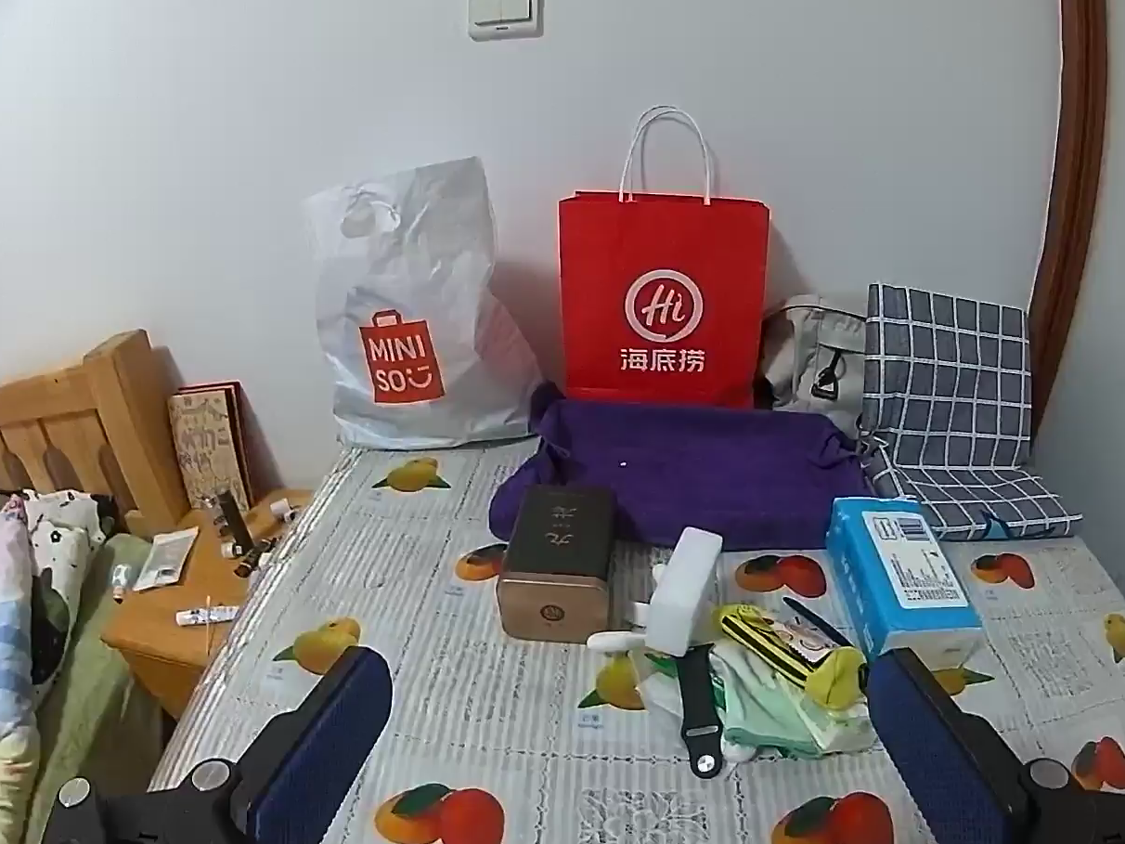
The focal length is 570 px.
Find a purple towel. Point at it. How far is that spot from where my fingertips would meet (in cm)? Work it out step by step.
Where the fingertips would meet: at (630, 637), depth ≈ 13.1 cm
Purple towel: at (756, 478), depth ≈ 60.5 cm
Ahead = object depth - fingertip depth = 60.5 - 13.1 = 47.4 cm
Right of the fingertips ≈ 13.5 cm
Down from the fingertips ≈ -4.6 cm
Total distance = √(ahead² + right² + down²) = √(47.4² + 13.5² + (-4.6)²) = 49.5 cm
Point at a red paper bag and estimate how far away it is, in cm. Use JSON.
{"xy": [664, 278], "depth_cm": 59.0}
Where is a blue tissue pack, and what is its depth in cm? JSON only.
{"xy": [900, 591], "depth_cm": 39.3}
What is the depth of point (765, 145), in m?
0.60
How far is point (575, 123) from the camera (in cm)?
58.6
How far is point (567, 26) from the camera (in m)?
0.51
